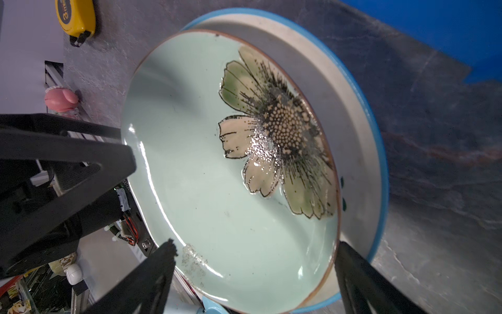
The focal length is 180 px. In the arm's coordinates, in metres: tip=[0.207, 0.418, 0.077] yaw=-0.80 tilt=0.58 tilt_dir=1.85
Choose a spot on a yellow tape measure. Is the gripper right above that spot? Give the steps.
Yellow tape measure: pixel (77, 20)
Going straight down, the gripper lands at: (273, 222)
Gap right in the image ≈ -0.280 m
Gap up in the image ≈ 0.177 m
Image right, in the arm's axes = (cos(yaw), sin(yaw)) = (cos(-0.80), sin(-0.80)) = (0.697, -0.717)
Image up, in the arm's axes = (-sin(yaw), cos(yaw)) = (0.717, 0.697)
Move = gap right * image right + gap up * image up = -0.280 * (0.697, -0.717) + 0.177 * (0.717, 0.697) = (-0.068, 0.324) m
New position = tip + move = (0.207, 0.418) + (-0.068, 0.324) = (0.139, 0.742) m
Distance to move = sqrt((-0.068)^2 + 0.324^2) = 0.331 m
Lined up (within 0.02 m)? 0.331 >= 0.02, so no
